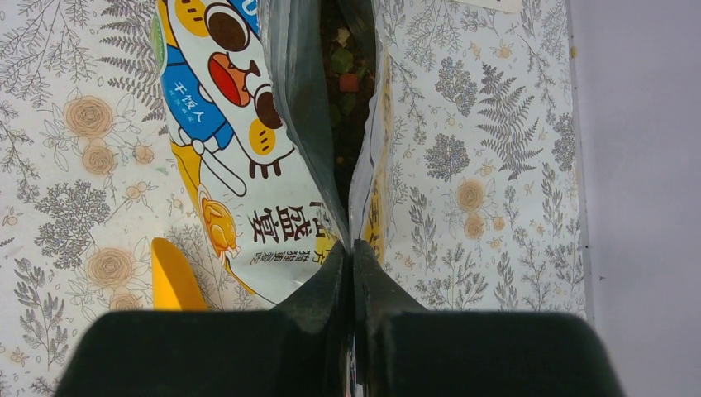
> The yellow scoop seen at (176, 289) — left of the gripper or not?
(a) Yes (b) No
(a) Yes
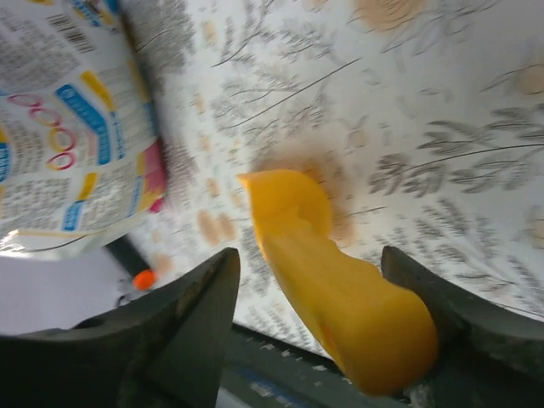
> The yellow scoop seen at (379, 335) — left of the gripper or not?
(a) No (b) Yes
(a) No
